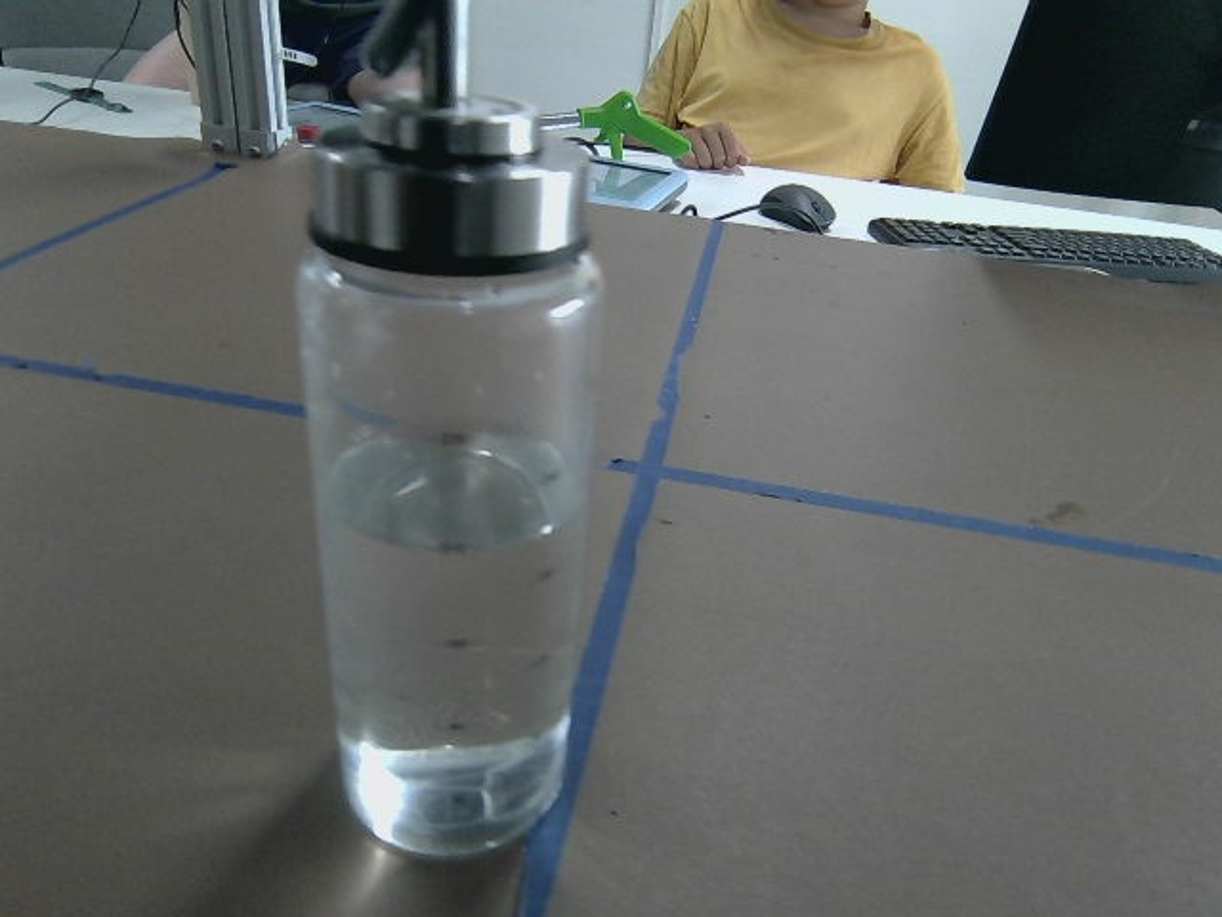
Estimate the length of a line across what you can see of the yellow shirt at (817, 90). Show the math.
Real span ~ 52.7 cm
Edges: (654, 63), (953, 113)
Span in the image = sqrt((953 - 654)**2 + (113 - 63)**2) = 303 px
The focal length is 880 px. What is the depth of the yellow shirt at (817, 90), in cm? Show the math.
Distance = focal length * real span / span in the image = 880 * 52.7 / 303 = 153.1 cm
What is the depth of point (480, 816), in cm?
22.0
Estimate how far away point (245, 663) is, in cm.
27.0
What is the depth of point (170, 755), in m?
0.240
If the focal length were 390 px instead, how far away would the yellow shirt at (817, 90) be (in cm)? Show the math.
Distance = focal length * real span / span in the image = 390 * 52.7 / 303 = 67.8 cm
